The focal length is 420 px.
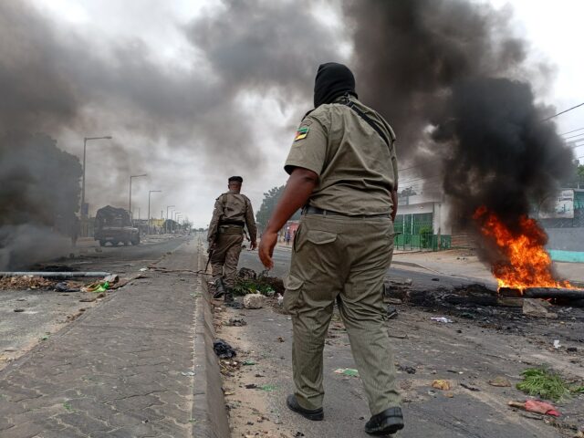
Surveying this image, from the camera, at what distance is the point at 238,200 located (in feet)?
19.8

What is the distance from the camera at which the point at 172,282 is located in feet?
22.7

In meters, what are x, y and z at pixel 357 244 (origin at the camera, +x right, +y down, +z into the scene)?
(0.30, 0.12, 1.94)

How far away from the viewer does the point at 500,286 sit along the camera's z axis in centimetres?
833

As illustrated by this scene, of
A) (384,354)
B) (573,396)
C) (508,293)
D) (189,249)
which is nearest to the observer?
(384,354)

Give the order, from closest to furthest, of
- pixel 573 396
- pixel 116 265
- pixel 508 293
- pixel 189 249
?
1. pixel 573 396
2. pixel 508 293
3. pixel 116 265
4. pixel 189 249

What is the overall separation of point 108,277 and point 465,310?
5615mm

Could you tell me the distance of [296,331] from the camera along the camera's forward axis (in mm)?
2059

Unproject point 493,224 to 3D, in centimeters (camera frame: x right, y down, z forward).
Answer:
(483, 14, 1015)

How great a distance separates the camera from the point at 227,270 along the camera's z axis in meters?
6.00

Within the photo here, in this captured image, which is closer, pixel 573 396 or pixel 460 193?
pixel 573 396

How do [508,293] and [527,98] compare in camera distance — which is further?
[527,98]

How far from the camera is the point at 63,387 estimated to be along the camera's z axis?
208 cm

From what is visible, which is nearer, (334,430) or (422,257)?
(334,430)

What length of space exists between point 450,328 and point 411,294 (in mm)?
2645

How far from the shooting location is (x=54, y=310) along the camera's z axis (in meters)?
5.02

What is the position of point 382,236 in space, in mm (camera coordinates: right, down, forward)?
(430, 84, 2004)

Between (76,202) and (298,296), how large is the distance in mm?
15734

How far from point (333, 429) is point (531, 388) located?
4.73ft

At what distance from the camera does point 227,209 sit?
602cm

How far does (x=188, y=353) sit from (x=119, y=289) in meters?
3.50

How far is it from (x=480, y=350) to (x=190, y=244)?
96.4 ft

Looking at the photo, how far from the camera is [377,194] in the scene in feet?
6.72
